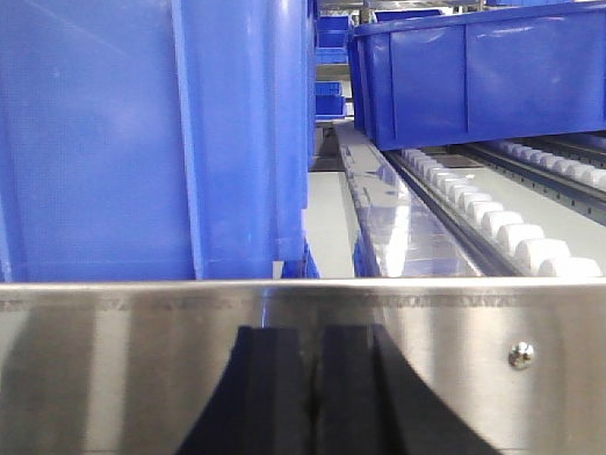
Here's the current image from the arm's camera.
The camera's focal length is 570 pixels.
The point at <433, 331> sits 19.4 cm from the camera.
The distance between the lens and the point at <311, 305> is 19.2 cm.
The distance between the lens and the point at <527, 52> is 74.0 cm.
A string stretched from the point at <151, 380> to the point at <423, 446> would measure 14.3 cm.
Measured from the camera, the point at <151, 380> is 19.9 cm away.
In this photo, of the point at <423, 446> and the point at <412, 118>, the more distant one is the point at <412, 118>.
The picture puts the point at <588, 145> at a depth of 79.5 cm.
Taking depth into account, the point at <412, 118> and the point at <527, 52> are 16.6 cm apart.
